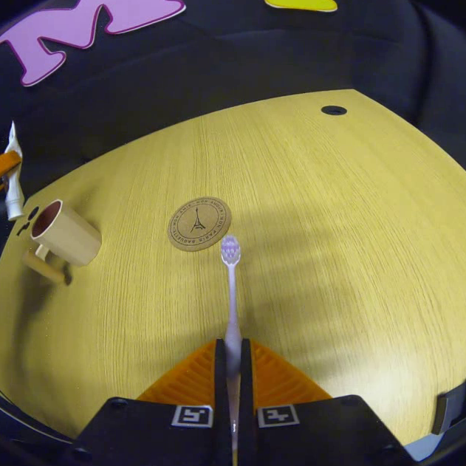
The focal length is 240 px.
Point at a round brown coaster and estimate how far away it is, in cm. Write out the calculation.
Location: (201, 221)
Endpoints: (168, 234), (230, 213)
Span in the image = sqrt((230 - 168)^2 + (234 - 213)^2) = 65 px
Actual span: about 9.2 cm
Depth = focal length * actual span / span in the image = 240 * 9.2 / 65 = 34.0 cm
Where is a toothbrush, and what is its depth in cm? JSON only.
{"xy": [230, 248], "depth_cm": 17.8}
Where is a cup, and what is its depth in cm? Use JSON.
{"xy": [66, 237], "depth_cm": 29.5}
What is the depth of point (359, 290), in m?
0.21
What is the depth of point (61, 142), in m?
0.46
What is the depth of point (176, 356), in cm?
22.7
